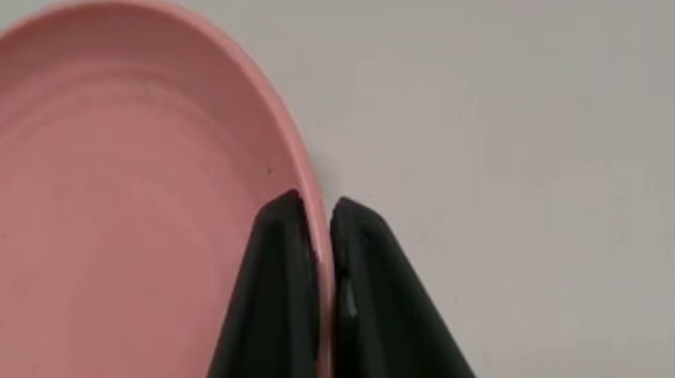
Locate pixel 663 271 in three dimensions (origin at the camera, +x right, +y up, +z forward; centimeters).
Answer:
(17.0, -4.5, 37.5)

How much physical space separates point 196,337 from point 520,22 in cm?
49.8

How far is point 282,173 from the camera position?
0.124m

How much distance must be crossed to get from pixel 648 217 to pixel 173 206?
331 millimetres

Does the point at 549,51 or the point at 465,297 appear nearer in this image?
the point at 465,297

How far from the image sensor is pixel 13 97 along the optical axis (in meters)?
0.168

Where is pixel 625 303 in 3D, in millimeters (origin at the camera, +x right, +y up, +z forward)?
(147, -60, 366)

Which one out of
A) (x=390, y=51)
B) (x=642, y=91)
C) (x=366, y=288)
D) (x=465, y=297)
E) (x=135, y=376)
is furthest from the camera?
(x=390, y=51)

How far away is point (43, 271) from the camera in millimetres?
158

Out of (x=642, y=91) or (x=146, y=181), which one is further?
(x=642, y=91)

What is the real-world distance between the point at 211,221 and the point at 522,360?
0.847 ft

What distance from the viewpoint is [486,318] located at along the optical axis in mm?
377

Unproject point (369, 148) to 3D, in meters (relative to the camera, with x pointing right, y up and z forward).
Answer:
(0.020, 0.029, 0.503)

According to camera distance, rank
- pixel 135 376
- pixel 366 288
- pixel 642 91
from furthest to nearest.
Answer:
pixel 642 91
pixel 135 376
pixel 366 288

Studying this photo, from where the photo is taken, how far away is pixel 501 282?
39.3 cm

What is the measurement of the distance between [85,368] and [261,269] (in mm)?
72

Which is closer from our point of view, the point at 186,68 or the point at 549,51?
the point at 186,68

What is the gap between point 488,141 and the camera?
18.91 inches

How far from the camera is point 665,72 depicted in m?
0.491

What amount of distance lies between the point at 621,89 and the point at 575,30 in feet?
0.269

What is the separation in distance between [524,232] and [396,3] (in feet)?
0.999

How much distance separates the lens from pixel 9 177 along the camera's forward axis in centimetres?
16.7

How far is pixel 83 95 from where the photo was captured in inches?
6.41
